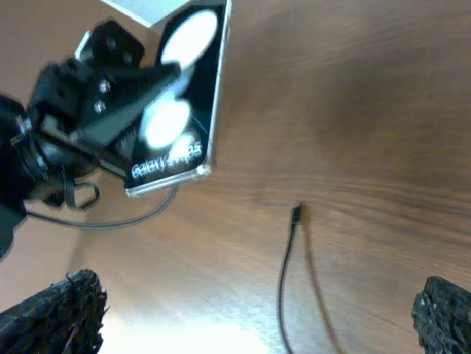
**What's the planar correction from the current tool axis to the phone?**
2 inches to the left, then 0 inches up

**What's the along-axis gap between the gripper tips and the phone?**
5 inches

